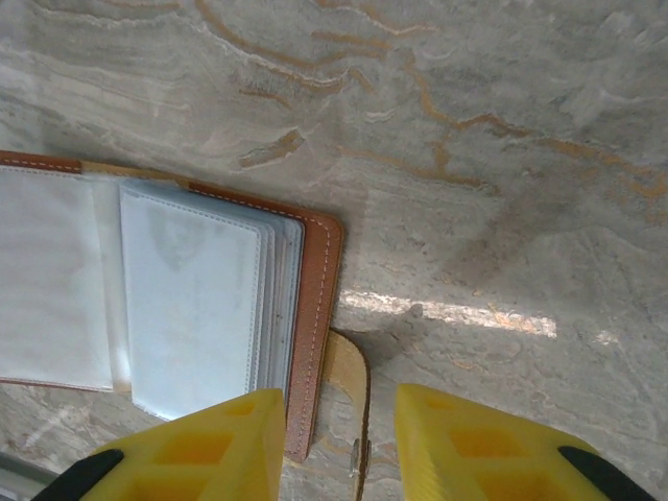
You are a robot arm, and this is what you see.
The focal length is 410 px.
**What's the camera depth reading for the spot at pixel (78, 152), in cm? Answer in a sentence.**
From where the picture was taken, the spot at pixel (78, 152) is about 15.8 cm away.

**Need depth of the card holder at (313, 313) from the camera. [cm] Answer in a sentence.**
The card holder at (313, 313) appears at a camera distance of 13.9 cm.

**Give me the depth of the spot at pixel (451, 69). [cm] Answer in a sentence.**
The spot at pixel (451, 69) is at a depth of 10.5 cm.

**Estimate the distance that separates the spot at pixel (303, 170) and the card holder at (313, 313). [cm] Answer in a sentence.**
Taking depth into account, the spot at pixel (303, 170) and the card holder at (313, 313) are 4.8 cm apart.

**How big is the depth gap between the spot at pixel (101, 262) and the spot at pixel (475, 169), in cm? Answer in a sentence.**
Behind the spot at pixel (475, 169), at a greater camera distance, sits the spot at pixel (101, 262), by 4.4 cm.

